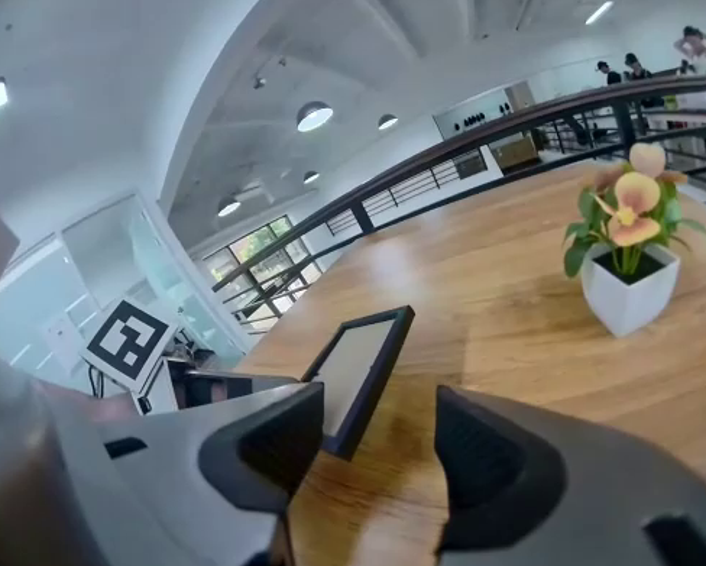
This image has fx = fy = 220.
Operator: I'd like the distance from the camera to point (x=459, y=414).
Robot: About 70 millimetres.
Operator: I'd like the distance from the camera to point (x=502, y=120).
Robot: About 575 millimetres.
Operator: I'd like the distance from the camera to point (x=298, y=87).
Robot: About 3074 millimetres.
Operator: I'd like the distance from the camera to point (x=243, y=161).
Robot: About 4184 millimetres.
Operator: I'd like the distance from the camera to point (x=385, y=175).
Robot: About 910 millimetres.
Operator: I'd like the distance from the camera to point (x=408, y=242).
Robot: About 613 millimetres.
